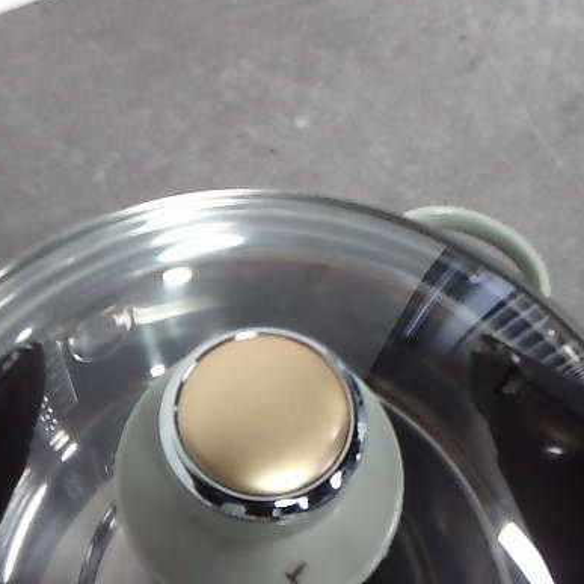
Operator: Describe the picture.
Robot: A close view from above of a clear lid with a pale green and gold knob on a pot with a pale green handle, resting on a grey surface.
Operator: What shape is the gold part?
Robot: The gold part is round.
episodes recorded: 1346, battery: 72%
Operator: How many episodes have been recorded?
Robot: 1346 episodes
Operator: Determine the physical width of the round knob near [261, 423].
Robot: 4 centimetres
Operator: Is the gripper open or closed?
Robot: The gripper looks open, with a dark finger at each side of the view.
